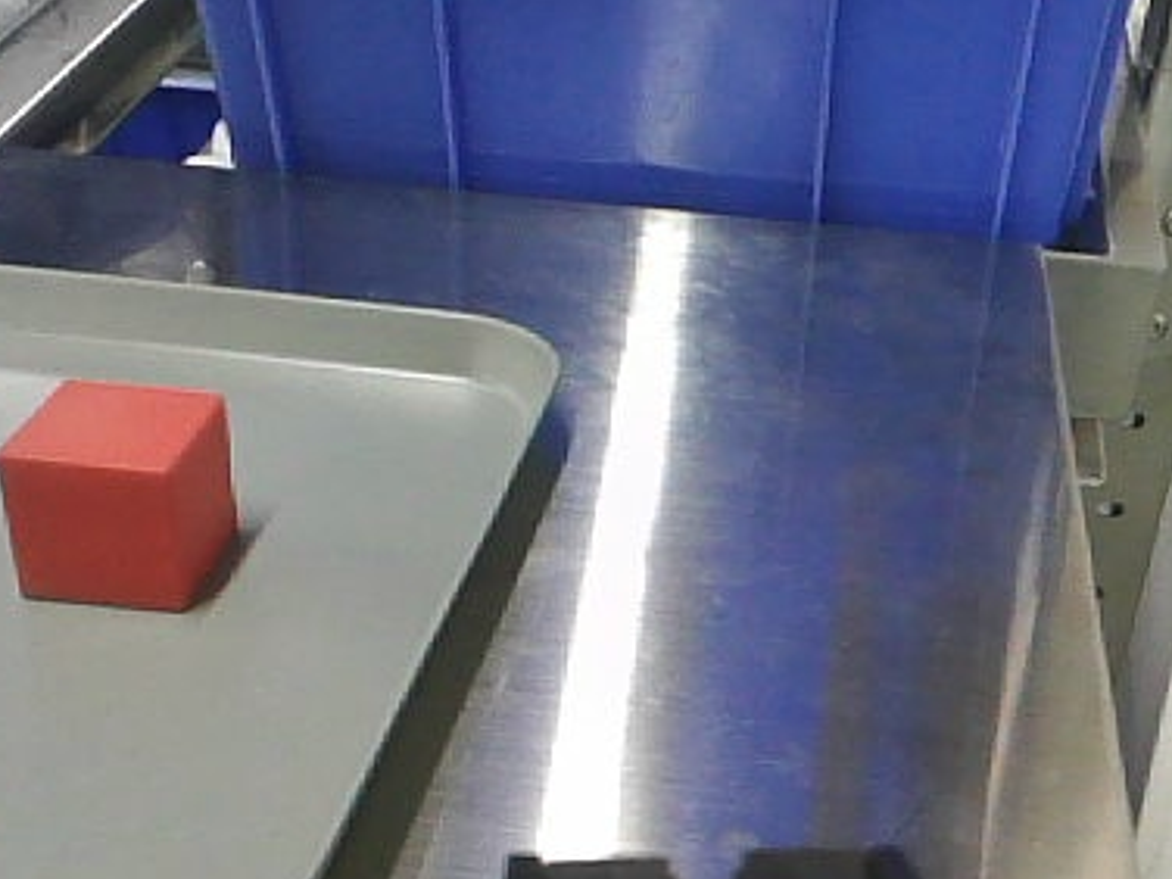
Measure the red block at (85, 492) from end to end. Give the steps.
True span ≈ 4.7 cm
Endpoints: (2, 487), (232, 503)
Span in pixels = √((232 − 2)² + (503 − 487)²) = 231 px
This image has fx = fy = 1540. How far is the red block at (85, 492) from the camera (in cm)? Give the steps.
Distance = focal length × true span ÷ span in pixels = 1540 × 4.7 ÷ 231 = 31.3 cm
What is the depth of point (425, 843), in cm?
28.4
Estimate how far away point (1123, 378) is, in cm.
59.0
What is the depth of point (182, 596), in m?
0.332
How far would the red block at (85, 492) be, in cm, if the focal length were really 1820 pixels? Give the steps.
Distance = focal length × true span ÷ span in pixels = 1820 × 4.7 ÷ 231 = 37.0 cm
